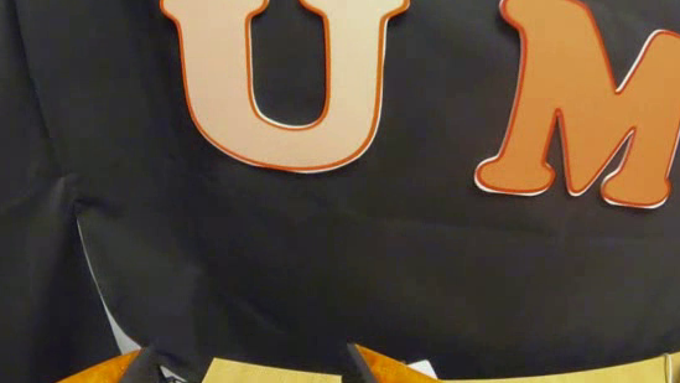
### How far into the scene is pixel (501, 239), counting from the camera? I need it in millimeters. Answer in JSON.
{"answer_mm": 558}

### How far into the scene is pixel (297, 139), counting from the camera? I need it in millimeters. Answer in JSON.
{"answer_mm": 522}

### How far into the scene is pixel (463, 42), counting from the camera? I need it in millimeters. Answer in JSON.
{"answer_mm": 439}

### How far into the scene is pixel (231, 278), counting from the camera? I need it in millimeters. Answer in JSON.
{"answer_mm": 713}

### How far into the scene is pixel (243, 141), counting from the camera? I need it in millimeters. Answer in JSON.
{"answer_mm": 534}

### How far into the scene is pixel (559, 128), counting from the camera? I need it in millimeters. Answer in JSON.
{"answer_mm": 472}

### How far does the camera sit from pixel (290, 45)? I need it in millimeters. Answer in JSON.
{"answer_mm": 462}

